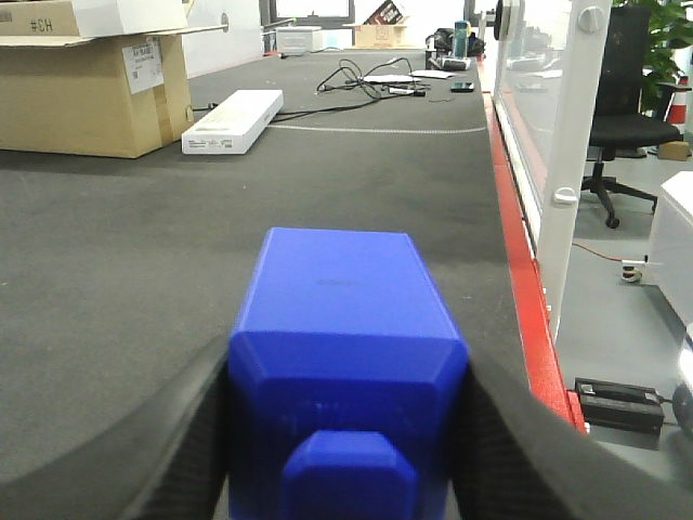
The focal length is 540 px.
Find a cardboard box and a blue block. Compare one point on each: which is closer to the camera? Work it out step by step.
Cardboard box: at (104, 96), depth ≈ 112.7 cm
Blue block: at (348, 343), depth ≈ 9.9 cm
Depths: 9.9 < 112.7
Closer: blue block
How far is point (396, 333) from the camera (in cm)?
10.3
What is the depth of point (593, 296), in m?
2.20
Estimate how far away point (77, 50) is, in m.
1.08
